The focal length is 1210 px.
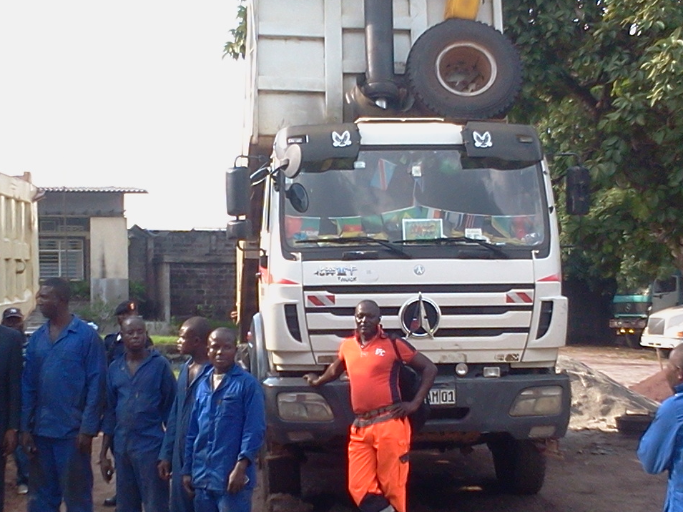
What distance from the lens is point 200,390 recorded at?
235 inches

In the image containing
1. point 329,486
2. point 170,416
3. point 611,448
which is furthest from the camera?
point 611,448

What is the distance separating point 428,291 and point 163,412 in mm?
2102

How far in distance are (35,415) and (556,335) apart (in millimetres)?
3355

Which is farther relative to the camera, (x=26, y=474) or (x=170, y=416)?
(x=26, y=474)

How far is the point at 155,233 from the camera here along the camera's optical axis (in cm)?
2622

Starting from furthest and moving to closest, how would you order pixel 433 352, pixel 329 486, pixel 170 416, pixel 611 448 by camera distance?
pixel 611 448 → pixel 329 486 → pixel 433 352 → pixel 170 416

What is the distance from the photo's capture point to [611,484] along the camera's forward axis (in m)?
9.79

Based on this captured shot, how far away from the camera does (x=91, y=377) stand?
6.67 meters

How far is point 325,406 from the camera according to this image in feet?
25.1

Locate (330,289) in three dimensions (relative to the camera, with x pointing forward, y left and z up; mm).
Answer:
(7679, 73, -216)

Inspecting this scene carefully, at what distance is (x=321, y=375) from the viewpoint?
7.75 m

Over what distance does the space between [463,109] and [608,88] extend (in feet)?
10.7

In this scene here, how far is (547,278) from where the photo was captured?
7.89 meters

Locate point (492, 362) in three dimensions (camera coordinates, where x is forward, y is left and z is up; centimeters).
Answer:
(793, -98, -70)

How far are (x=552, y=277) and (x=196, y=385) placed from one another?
286cm

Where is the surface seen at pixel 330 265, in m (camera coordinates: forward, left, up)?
(7.71, 0.07, -0.06)

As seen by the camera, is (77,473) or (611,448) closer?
(77,473)

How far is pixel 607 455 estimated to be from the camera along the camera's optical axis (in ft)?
36.5

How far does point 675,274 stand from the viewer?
24.7 m

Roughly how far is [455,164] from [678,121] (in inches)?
117

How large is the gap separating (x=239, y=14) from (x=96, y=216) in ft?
42.4

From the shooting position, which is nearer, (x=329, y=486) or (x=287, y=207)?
(x=287, y=207)
